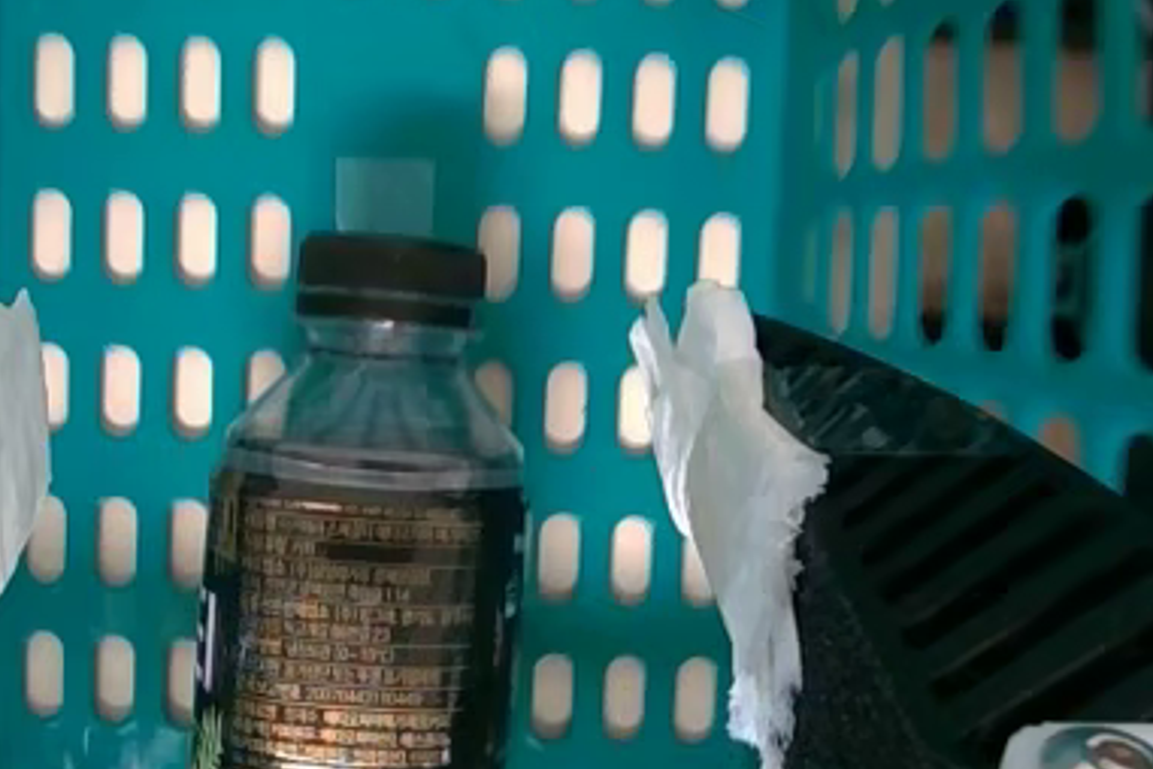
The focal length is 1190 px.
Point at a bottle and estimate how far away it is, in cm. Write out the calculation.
Location: (370, 510)
Edges: (199, 637), (512, 666)
Apparent size = √((512 − 199)² + (666 − 637)²) = 314 px
Physical size ≈ 6.0 cm
Depth = focal length × physical size / apparent size = 1190 × 6.0 / 314 = 22.7 cm
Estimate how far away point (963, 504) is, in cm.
9.4
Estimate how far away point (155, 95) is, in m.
0.278
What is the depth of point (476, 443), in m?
0.222
